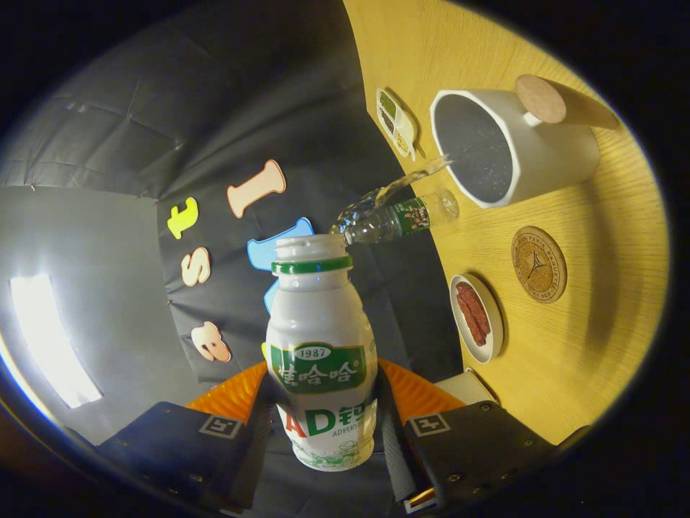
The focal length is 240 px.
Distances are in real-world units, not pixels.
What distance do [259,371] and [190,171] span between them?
3.919ft

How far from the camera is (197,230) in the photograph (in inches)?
36.98

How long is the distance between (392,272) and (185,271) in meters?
0.96

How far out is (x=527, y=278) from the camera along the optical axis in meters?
0.19

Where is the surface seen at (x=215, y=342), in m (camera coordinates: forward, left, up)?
(0.901, 0.591, -0.435)

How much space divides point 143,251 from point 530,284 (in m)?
1.62

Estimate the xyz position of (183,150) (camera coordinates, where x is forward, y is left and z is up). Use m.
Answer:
(0.753, 0.696, 0.563)

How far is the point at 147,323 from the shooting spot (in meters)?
1.00

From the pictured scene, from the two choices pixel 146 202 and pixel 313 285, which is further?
pixel 146 202

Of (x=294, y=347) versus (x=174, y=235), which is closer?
(x=294, y=347)

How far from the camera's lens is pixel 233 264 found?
0.88m

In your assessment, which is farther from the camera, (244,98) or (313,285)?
(244,98)

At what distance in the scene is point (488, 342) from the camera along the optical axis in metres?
0.32

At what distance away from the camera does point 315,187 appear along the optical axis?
2.582ft

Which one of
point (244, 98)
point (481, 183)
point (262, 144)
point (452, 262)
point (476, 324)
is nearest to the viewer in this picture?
point (481, 183)

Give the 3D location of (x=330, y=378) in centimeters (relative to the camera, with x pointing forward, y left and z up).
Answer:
(9.1, 0.5, -6.0)

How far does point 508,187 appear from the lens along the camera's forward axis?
0.248 ft

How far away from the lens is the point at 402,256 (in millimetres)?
700

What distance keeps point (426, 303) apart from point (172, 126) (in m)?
1.16

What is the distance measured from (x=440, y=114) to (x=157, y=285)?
150.8 cm

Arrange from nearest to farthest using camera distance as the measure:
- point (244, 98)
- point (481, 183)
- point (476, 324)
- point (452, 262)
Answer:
1. point (481, 183)
2. point (476, 324)
3. point (452, 262)
4. point (244, 98)

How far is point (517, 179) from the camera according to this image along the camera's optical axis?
6.7 cm

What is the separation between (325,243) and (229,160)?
1017 millimetres
